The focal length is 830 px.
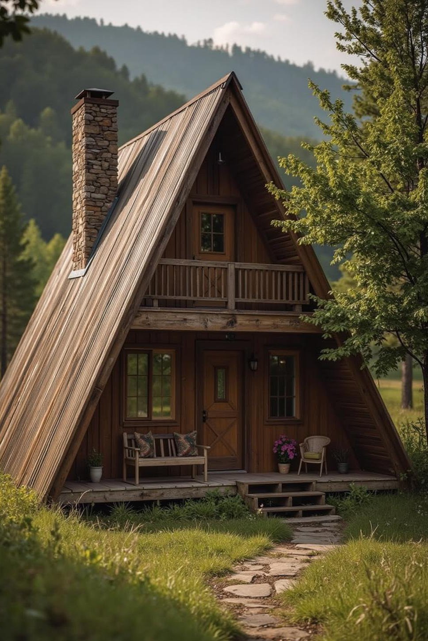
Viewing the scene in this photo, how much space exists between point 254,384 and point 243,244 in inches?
101

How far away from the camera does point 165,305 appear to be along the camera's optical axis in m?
14.3

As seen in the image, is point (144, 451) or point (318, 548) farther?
point (144, 451)

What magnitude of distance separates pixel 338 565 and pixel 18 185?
247ft

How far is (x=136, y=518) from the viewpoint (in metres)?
12.1

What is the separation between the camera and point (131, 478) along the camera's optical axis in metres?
13.8

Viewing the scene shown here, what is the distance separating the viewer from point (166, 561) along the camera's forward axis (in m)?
8.92

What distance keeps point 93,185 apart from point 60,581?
11339mm

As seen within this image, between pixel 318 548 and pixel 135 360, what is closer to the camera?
pixel 318 548

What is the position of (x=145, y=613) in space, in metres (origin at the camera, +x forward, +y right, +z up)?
(5.00, -0.41, -1.77)

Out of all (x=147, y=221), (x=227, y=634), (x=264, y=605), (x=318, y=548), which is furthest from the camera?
(x=147, y=221)

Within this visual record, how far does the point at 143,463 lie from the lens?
13023 mm

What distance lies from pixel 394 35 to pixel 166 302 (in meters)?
5.81

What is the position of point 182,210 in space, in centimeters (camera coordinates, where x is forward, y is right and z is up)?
(1464, -55, 194)

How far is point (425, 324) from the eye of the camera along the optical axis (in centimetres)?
1288

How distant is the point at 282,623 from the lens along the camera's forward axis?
7.47 metres

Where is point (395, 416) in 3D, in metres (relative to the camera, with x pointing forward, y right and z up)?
(24.33, 5.31, -2.82)

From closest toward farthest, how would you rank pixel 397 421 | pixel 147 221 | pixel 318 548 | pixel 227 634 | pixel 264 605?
pixel 227 634, pixel 264 605, pixel 318 548, pixel 147 221, pixel 397 421

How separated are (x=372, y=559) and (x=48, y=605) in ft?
17.8

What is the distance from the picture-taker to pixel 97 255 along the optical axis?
48.6ft

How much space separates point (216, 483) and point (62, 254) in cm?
763

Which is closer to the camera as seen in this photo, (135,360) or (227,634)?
(227,634)

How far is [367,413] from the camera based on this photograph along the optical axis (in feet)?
47.0
